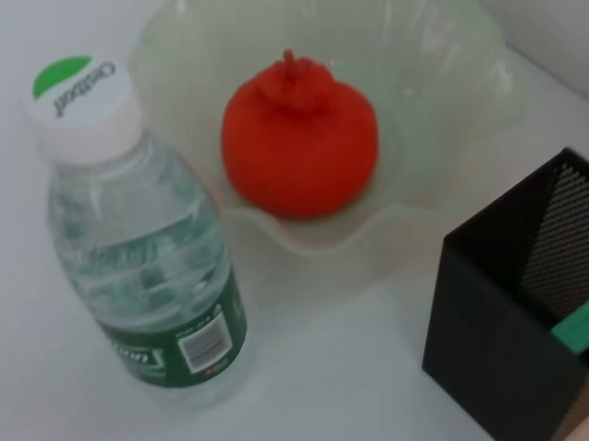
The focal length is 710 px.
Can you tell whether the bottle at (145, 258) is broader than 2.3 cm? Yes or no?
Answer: yes
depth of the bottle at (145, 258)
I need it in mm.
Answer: 242 mm
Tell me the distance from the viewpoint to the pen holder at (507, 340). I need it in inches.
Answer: 10.4 in
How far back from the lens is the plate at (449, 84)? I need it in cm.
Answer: 42.8 cm
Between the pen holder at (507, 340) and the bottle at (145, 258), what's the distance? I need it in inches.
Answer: 5.2 in
